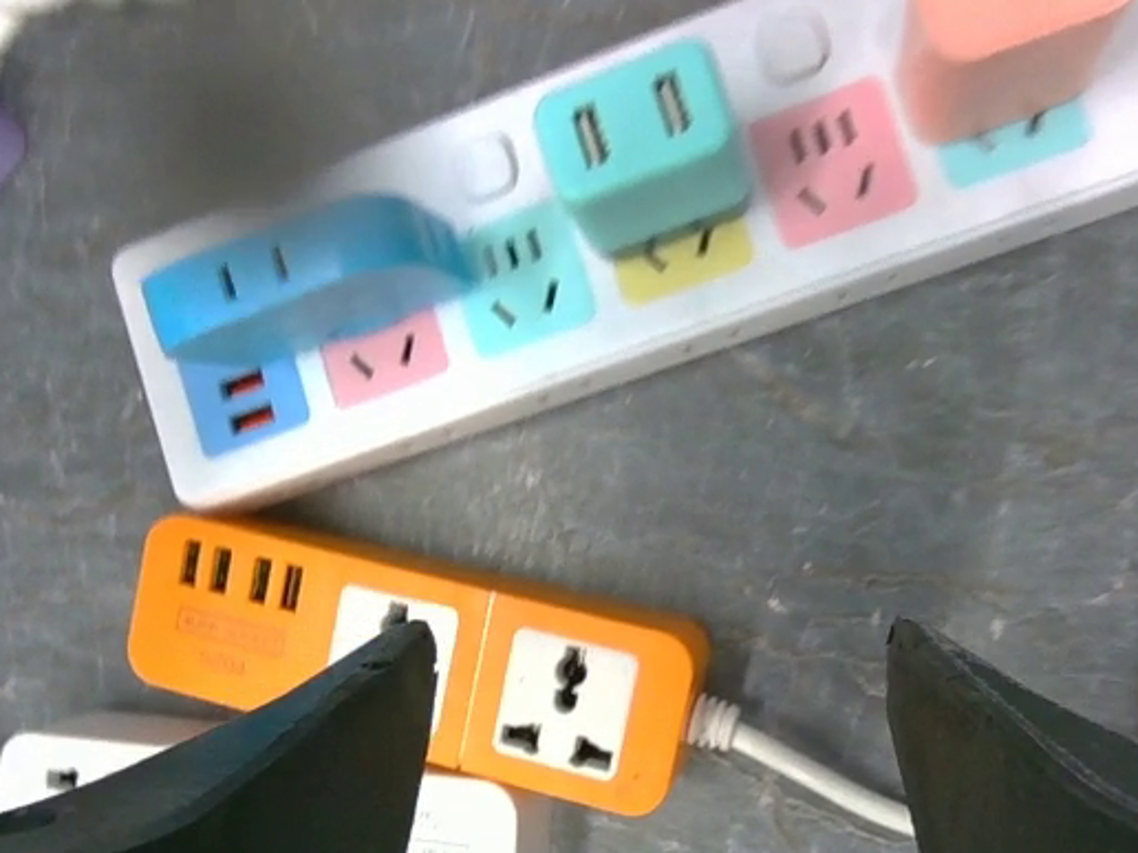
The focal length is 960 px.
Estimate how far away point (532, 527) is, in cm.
27.9
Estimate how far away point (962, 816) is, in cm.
11.1
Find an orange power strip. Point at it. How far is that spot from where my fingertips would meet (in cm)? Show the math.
Where the fingertips would meet: pixel (660, 642), depth ~ 14.9 cm
Orange power strip: pixel (572, 671), depth ~ 25.3 cm
Forward = object depth - fingertip depth = 25.3 - 14.9 = 10.4 cm
Right of the fingertips ~ -2.4 cm
Down from the fingertips ~ 2.0 cm
Straight-line distance = sqrt(forward**2 + right**2 + down**2) = sqrt(10.4**2 + (-2.4)**2 + 2.0**2) = 10.9 cm
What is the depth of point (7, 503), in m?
0.31
